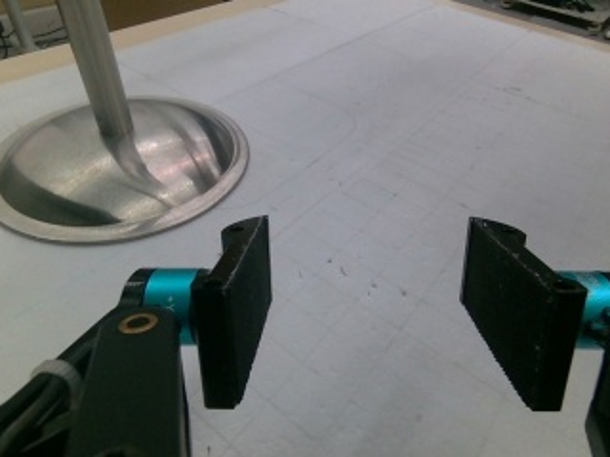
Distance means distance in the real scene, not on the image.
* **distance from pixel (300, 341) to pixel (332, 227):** 71 millimeters
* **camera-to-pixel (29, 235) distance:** 208 millimeters
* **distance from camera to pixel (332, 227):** 224 millimeters
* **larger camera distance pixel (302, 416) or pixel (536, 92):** pixel (536, 92)
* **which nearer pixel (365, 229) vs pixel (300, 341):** pixel (300, 341)
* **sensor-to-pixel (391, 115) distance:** 315 millimeters
